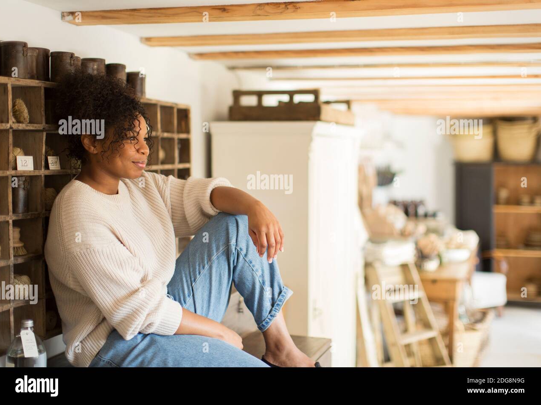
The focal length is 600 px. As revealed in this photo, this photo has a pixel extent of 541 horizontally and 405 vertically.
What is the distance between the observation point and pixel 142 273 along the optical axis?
1.56 m

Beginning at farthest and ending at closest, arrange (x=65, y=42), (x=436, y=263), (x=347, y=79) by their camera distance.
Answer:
(x=436, y=263)
(x=347, y=79)
(x=65, y=42)

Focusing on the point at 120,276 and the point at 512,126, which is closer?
the point at 120,276

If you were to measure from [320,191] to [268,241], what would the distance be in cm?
115

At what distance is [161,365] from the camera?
1.53 m

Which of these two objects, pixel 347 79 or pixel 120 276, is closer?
pixel 120 276

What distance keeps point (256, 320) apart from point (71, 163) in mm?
736

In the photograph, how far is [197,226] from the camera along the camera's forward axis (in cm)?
191

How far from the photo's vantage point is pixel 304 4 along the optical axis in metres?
1.67

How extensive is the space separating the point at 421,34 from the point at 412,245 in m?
2.02

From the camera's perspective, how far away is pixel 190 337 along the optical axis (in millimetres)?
1581

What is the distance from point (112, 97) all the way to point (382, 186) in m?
4.56

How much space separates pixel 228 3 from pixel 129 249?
760mm

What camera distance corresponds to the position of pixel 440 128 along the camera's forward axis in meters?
6.16

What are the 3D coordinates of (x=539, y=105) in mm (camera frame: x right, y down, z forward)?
(2010, -723, 4447)

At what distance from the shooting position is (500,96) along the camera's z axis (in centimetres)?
389

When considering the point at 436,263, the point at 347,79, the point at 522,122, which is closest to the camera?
the point at 347,79

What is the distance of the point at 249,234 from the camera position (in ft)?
5.75

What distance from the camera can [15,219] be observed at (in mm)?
1586

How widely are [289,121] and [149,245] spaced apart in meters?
1.20

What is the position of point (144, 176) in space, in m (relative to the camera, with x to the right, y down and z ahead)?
(-0.40, -0.08, 1.88)

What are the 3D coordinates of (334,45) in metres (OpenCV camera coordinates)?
(0.26, -0.64, 2.44)

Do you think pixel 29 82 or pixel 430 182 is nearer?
pixel 29 82
